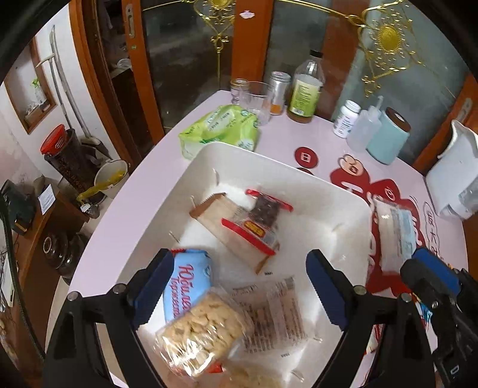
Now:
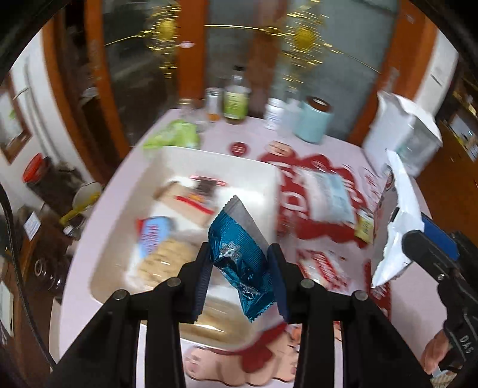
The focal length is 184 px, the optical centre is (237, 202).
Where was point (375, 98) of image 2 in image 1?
[449, 126]
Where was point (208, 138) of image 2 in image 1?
[267, 135]
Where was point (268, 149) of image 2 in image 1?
[342, 165]
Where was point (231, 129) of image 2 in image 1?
[296, 129]
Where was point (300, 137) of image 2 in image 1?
[372, 154]
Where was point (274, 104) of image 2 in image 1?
[350, 108]
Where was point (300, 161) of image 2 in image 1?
[373, 186]
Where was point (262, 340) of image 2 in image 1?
out of view
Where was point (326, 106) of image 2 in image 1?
[405, 124]
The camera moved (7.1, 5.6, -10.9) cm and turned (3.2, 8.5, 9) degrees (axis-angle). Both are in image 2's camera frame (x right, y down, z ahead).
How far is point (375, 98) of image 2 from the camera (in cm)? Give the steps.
In image 1: (449, 126)
Lens distortion: too large to triangulate
Depth ≈ 44.1 cm
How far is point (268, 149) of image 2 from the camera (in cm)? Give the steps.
In image 1: (342, 165)
Lens distortion: too large to triangulate
Depth ≈ 50.5 cm
